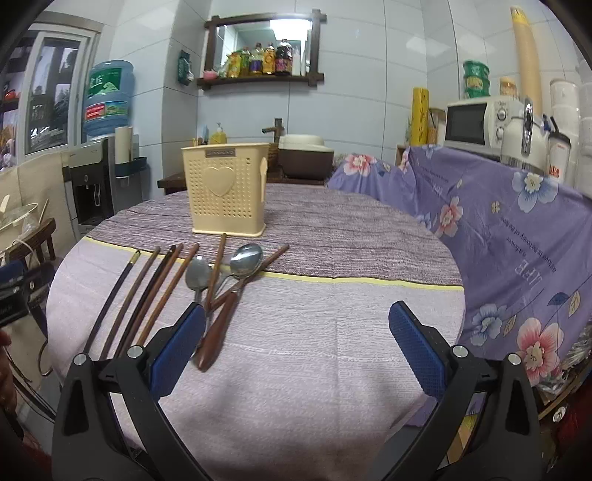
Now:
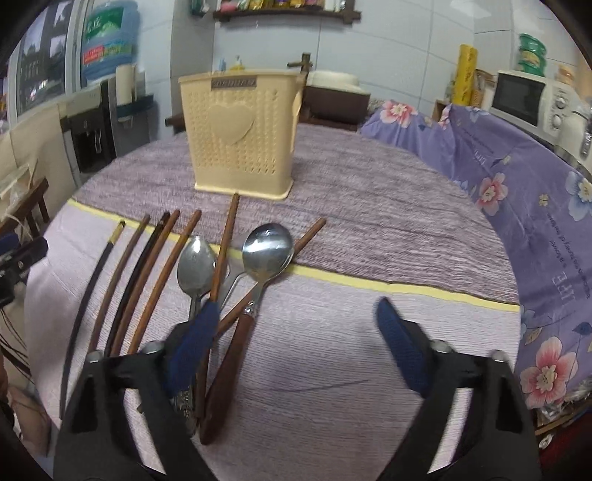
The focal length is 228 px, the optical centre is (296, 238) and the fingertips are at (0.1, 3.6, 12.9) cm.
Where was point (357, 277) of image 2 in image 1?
[310, 276]
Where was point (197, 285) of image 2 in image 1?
[199, 284]
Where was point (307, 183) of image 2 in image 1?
[276, 225]
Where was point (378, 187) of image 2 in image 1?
[333, 223]
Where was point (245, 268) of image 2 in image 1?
[231, 273]
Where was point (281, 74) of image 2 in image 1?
[251, 145]
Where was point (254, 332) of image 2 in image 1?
[237, 306]
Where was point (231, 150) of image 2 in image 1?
[219, 201]
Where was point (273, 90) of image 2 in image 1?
[247, 157]
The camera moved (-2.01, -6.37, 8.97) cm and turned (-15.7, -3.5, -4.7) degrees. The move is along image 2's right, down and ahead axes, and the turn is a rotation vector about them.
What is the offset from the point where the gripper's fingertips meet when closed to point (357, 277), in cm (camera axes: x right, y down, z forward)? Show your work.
In image 1: (310, 276)
Lens distortion: small
With the camera's turn undone = (310, 276) rotated by (15.7, 3.5, 4.7) degrees = (323, 215)
Shift in y = 215 - 277 = -62 px
Pixels from centre = 215 - 238 = -23 px
Depth = (focal length × move down - pixels from centre × move ahead) / shift = (228 × (-6.37) - (-23) × 8.97) / (-62) = (-1452.36 - (-206.31)) / (-62) = -1246.05 / (-62) = 20.1 cm
Right of the camera ≈ 5.5 cm
Down from the camera ≈ 3.5 cm
From the fingertips = (right, down, depth) - fingertips = (5.5, 3.5, 20.1) - (0.1, 3.6, 12.9) = (5.4, -0.1, 7.2) cm
If I closed now, would that point be between the fingertips? no
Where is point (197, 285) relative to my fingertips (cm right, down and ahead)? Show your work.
In image 1: (199, 284)
Lens distortion: small
With the camera's turn undone = (199, 284) rotated by (15.7, 3.5, 4.7) degrees = (215, 213)
Shift in y = 213 - 285 = -72 px
Pixels from centre = 213 - 238 = -25 px
Depth = (focal length × move down - pixels from centre × move ahead) / shift = (228 × (-6.37) - (-25) × 8.97) / (-72) = (-1452.36 - (-224.25)) / (-72) = -1228.11 / (-72) = 17.1 cm
Right of the camera ≈ -8.1 cm
Down from the camera ≈ 3.8 cm
From the fingertips = (right, down, depth) - fingertips = (-8.1, 3.8, 17.1) - (0.1, 3.6, 12.9) = (-8.2, 0.2, 4.2) cm
If I closed now, would that point be between the fingertips? no
